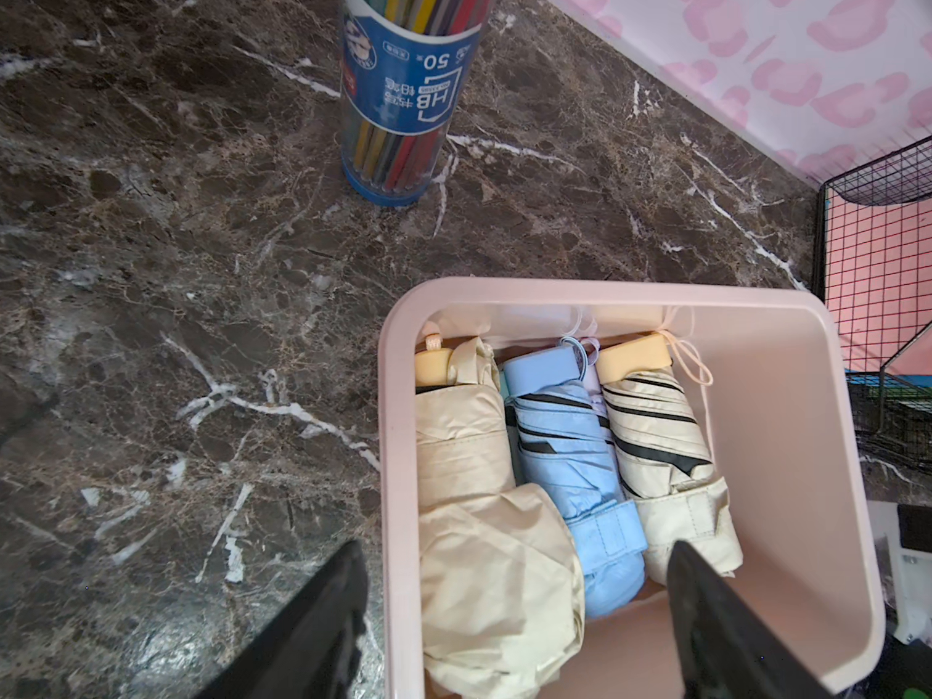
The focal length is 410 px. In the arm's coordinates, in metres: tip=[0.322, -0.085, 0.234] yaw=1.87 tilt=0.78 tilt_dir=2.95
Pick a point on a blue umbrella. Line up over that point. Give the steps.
Blue umbrella: pixel (571, 452)
Spot straight below the gripper: (382, 466)
Error right in the picture ≈ 0.102 m
Error up in the picture ≈ 0.011 m
Picture right, in the arm's axes = (cos(yaw), sin(yaw)) = (cos(1.87), sin(1.87)) = (-0.295, 0.956)
Picture up, in the arm's axes = (-sin(yaw), cos(yaw)) = (-0.956, -0.295)
Move = error right × picture right + error up × picture up = 0.102 × (-0.295, 0.956) + 0.011 × (-0.956, -0.295) = (-0.041, 0.094) m
Goal = tip + move = (0.322, -0.085) + (-0.041, 0.094) = (0.281, 0.009) m
Distance to move = √((-0.041)² + 0.094²) = 0.103 m
Lined up to begin with (within 0.02 m)? 0.103 ≥ 0.02, so no
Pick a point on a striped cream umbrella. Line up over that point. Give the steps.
Striped cream umbrella: pixel (661, 433)
Spot straight below the gripper: (382, 466)
Error right in the picture ≈ 0.170 m
Error up in the picture ≈ 0.021 m
Picture right, in the arm's axes = (cos(yaw), sin(yaw)) = (cos(1.87), sin(1.87)) = (-0.295, 0.956)
Picture up, in the arm's axes = (-sin(yaw), cos(yaw)) = (-0.956, -0.295)
Move = error right × picture right + error up × picture up = 0.170 × (-0.295, 0.956) + 0.021 × (-0.956, -0.295) = (-0.070, 0.156) m
Goal = tip + move = (0.322, -0.085) + (-0.070, 0.156) = (0.252, 0.071) m
Distance to move = √((-0.070)² + 0.156²) = 0.171 m
Lined up to begin with (within 0.02 m)? 0.171 ≥ 0.02, so no
